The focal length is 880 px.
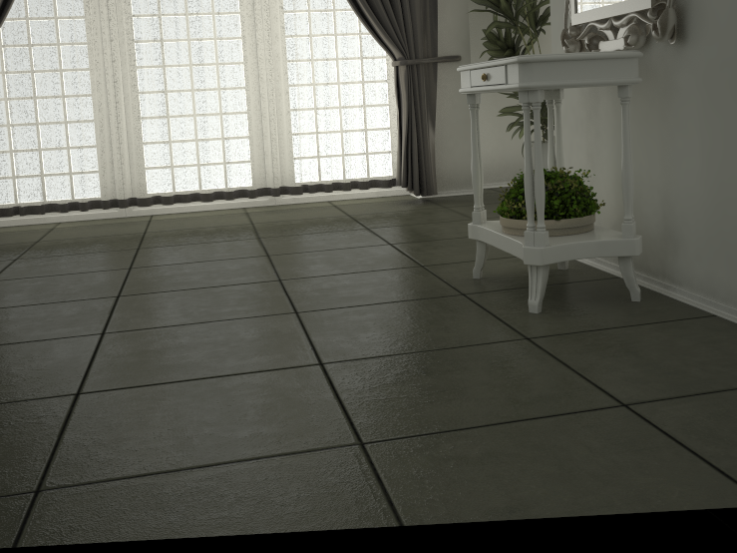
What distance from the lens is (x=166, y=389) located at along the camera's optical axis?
7.45ft

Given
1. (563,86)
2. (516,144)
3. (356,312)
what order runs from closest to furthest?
(563,86) < (356,312) < (516,144)

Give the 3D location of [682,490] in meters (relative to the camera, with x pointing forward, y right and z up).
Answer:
(1.52, 0.54, -0.37)

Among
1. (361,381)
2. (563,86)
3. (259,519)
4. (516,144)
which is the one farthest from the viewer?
(516,144)

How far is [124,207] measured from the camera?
18.6 feet

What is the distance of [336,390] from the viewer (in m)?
2.17

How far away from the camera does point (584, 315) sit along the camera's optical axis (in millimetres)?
2698

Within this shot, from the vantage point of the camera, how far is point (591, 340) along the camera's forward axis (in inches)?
95.8

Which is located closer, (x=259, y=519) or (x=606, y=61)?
(x=259, y=519)

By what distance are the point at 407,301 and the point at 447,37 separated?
3.42 metres

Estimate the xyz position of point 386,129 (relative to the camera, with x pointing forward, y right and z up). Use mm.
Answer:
(5881, 120, 990)

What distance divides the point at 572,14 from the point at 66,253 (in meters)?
2.83

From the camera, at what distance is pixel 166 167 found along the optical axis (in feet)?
18.6

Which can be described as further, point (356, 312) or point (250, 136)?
point (250, 136)

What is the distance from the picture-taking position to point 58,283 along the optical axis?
3.78 m

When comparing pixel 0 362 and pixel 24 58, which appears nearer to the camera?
pixel 0 362

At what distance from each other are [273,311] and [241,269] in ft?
2.86

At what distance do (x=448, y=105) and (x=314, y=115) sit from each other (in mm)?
946

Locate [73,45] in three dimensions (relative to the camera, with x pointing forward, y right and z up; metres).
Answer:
(5.43, -1.82, 1.42)

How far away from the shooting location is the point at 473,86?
3095 mm

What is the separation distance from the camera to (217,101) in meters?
5.72

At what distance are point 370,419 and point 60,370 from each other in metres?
1.01

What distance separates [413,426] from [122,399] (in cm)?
76
